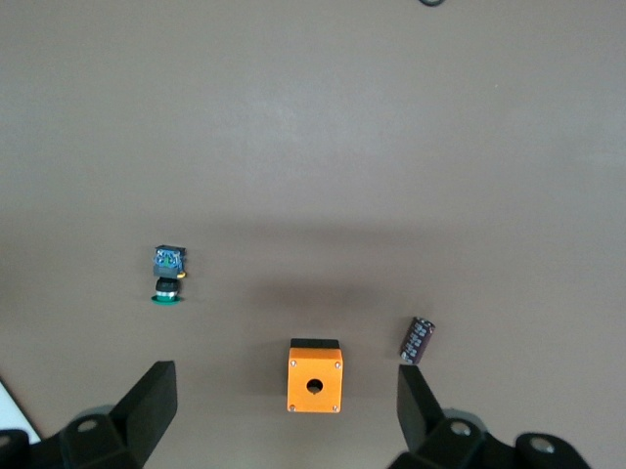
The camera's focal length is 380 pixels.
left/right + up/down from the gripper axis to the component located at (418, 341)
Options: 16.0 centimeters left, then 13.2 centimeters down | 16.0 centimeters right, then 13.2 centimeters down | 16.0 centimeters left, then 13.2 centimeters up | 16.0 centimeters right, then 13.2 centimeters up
16.0 centimeters right, then 13.2 centimeters down
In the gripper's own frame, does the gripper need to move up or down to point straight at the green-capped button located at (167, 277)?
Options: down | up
down
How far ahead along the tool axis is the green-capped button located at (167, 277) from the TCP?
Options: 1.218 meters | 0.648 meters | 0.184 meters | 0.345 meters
0.345 meters
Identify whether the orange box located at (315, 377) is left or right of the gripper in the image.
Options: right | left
right
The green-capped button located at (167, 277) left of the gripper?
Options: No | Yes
Yes
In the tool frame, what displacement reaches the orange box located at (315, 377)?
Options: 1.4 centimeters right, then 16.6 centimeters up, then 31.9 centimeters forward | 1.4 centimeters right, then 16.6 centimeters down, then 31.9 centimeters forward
1.4 centimeters right, then 16.6 centimeters down, then 31.9 centimeters forward
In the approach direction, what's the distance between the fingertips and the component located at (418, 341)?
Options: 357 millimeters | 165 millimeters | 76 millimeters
357 millimeters
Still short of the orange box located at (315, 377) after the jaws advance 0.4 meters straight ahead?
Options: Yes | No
No
